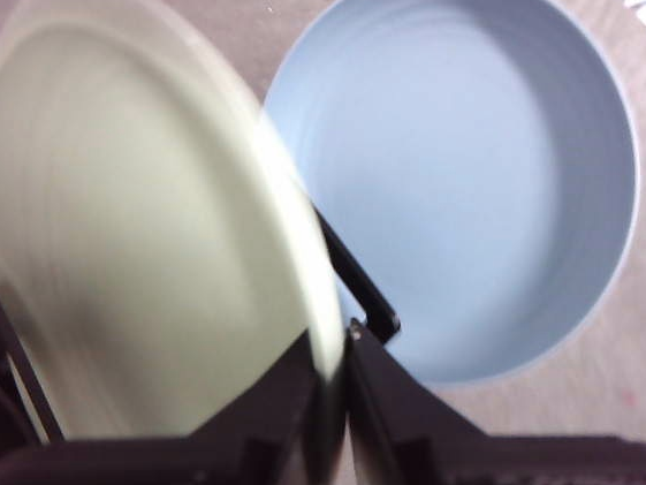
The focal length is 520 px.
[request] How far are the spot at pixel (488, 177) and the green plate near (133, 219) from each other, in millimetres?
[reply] 163
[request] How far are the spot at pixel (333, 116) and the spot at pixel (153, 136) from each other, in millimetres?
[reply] 147
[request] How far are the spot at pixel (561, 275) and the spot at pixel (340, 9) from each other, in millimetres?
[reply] 165
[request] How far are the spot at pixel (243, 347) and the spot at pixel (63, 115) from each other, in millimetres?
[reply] 97
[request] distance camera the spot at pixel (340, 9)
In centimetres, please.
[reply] 25.9
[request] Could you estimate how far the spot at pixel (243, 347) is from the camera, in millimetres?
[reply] 154
